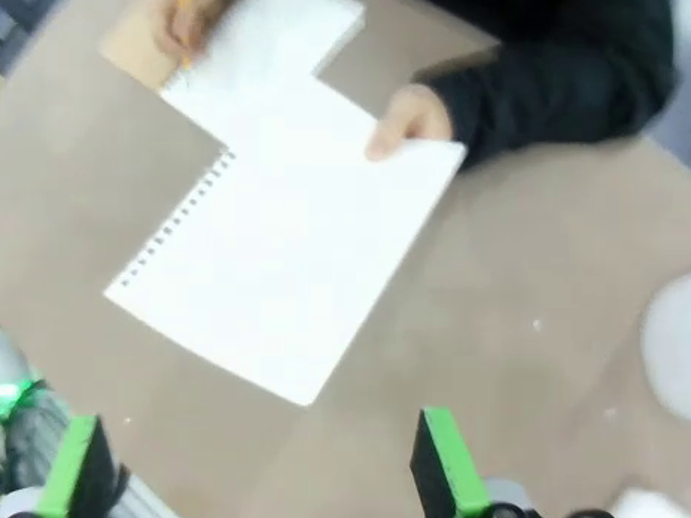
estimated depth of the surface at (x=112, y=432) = 532 millimetres
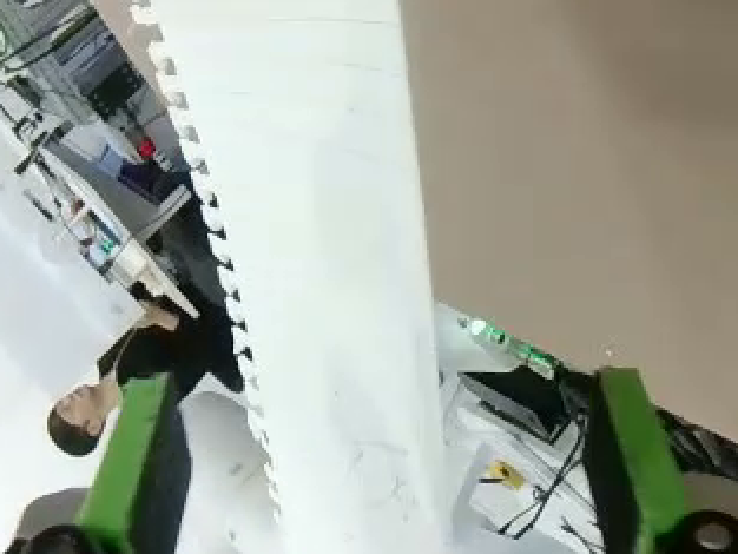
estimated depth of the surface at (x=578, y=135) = 349 millimetres
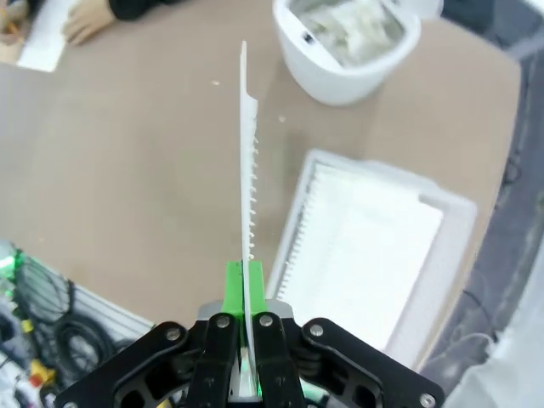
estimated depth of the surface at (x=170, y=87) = 403 millimetres
